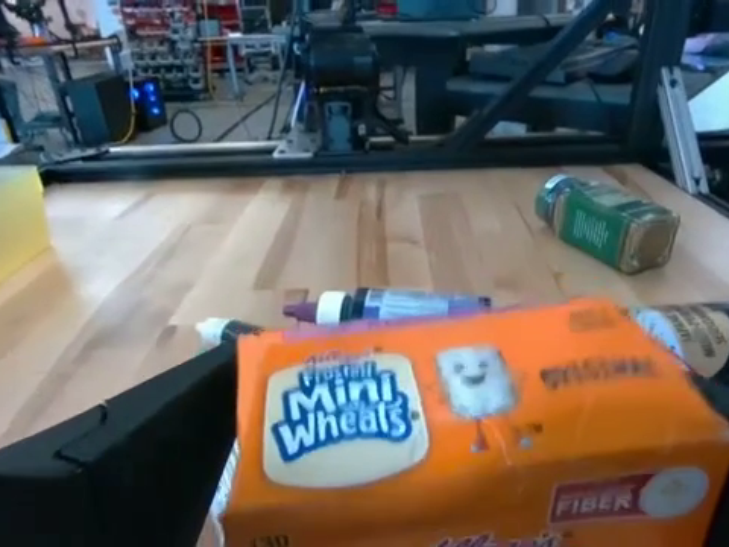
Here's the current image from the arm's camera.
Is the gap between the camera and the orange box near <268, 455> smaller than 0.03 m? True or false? false
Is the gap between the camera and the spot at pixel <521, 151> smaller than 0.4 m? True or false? false
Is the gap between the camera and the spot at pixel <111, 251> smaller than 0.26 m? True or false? false
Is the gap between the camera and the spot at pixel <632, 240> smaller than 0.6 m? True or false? true
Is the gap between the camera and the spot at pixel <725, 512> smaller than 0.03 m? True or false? false
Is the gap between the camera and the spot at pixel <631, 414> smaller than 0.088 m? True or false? true
